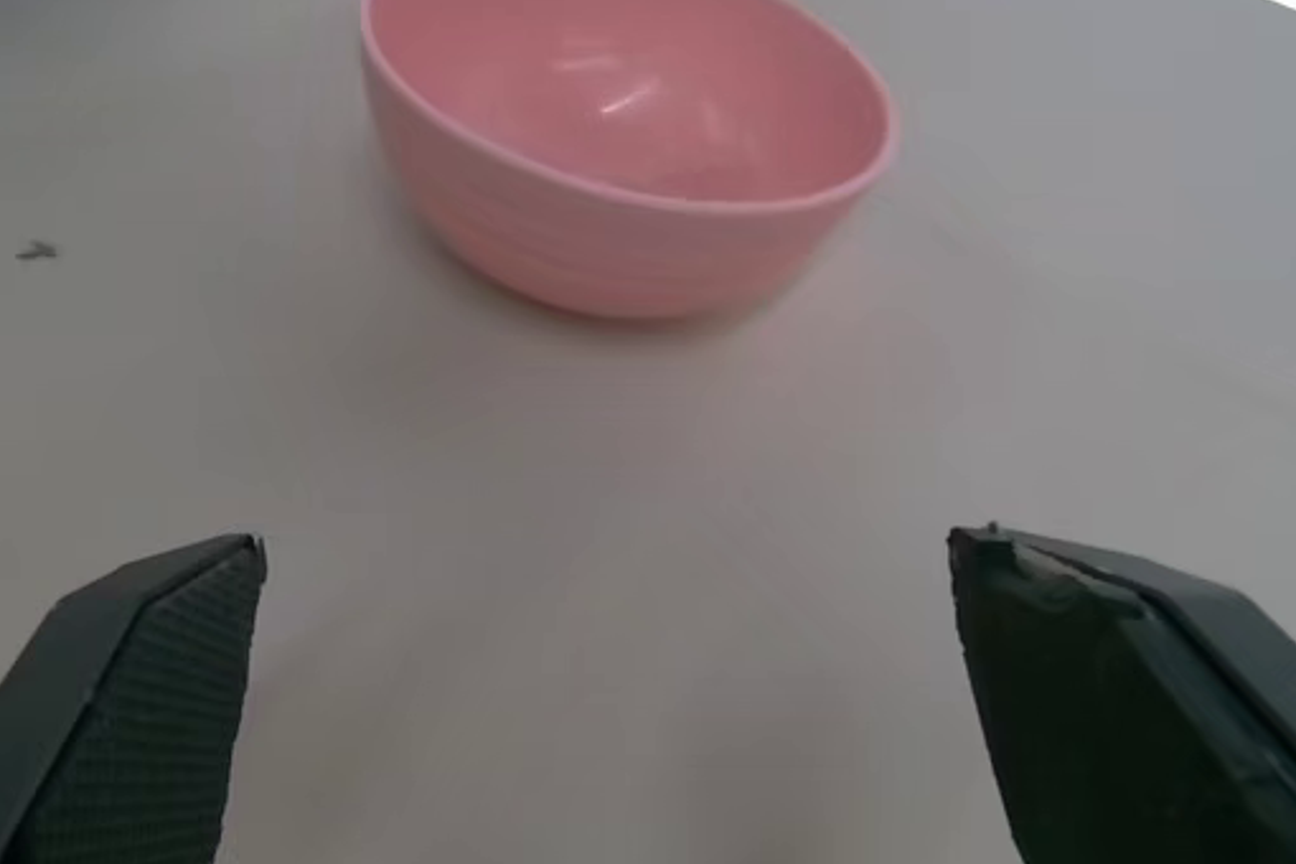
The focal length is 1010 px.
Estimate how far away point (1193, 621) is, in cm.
7.0
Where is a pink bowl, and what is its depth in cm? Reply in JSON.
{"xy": [621, 128], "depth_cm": 29.1}
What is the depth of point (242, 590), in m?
0.097
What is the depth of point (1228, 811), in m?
0.061
